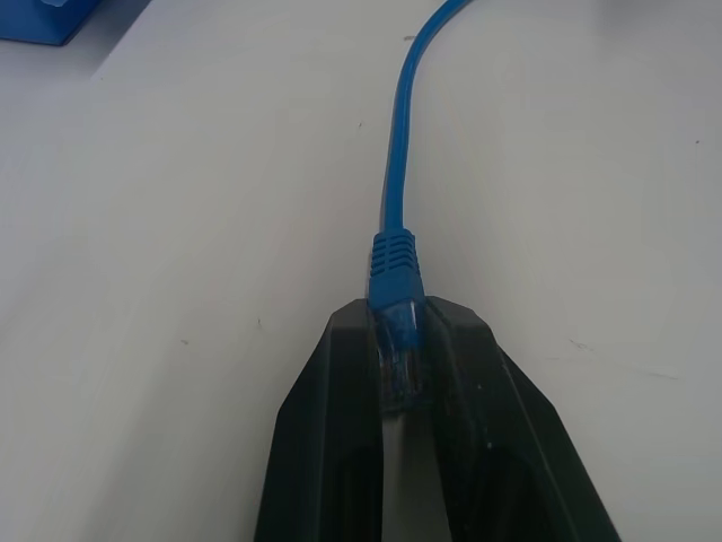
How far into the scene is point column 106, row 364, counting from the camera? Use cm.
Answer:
10.4 centimeters
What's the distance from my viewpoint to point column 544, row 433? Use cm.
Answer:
6.2 centimeters
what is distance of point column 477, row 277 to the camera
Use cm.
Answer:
10.7 centimeters
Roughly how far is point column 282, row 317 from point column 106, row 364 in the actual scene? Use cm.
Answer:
4.3 centimeters
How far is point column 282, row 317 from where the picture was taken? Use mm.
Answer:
107 millimeters
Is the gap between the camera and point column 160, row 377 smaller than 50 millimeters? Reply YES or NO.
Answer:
NO
